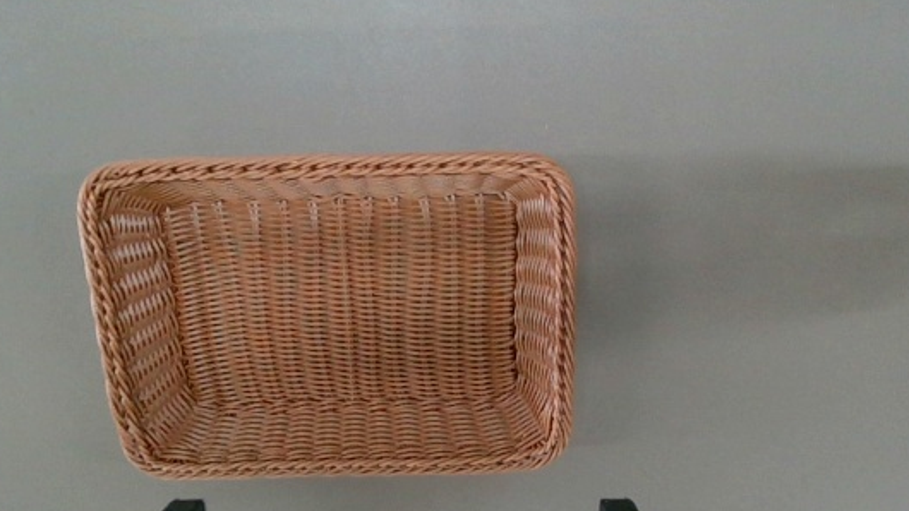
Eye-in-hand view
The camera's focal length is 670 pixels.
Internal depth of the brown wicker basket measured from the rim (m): 0.058
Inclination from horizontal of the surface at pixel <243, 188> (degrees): 63
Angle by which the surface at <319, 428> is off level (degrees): 70
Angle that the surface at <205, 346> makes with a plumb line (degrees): 89
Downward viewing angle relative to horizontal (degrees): 76
